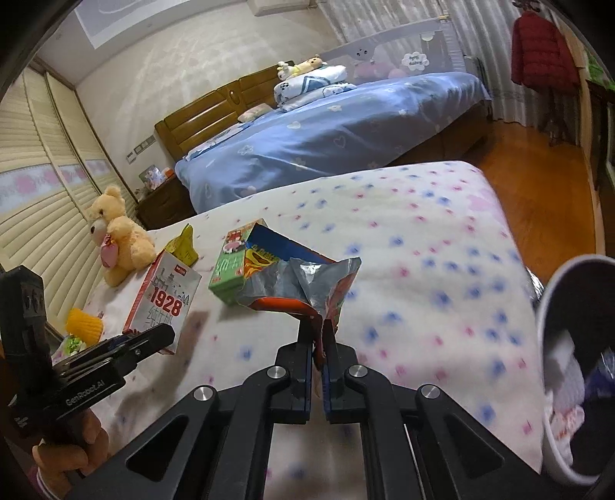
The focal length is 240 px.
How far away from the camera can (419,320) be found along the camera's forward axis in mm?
135

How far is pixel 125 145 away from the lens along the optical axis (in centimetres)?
162.7

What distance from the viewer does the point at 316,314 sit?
9.4cm

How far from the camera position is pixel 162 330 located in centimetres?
15.1

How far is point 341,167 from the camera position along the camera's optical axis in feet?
2.01

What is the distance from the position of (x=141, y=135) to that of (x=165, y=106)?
398mm

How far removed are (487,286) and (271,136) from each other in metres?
0.61

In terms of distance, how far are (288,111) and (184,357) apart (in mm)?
1803

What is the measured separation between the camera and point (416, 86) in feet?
2.38

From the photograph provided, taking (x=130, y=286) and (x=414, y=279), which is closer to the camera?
(x=414, y=279)

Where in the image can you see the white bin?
[553, 346]

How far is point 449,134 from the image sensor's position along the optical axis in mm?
883

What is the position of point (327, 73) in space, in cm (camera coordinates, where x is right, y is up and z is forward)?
(11.0, 142.9, 134.7)

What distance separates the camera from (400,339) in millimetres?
132

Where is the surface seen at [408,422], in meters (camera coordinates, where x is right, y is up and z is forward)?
(0.031, -0.052, 0.061)

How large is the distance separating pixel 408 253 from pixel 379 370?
0.10 metres

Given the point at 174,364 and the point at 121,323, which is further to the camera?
the point at 121,323

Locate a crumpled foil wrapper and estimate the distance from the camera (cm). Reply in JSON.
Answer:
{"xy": [308, 284], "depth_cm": 10.2}

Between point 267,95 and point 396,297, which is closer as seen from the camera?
point 396,297
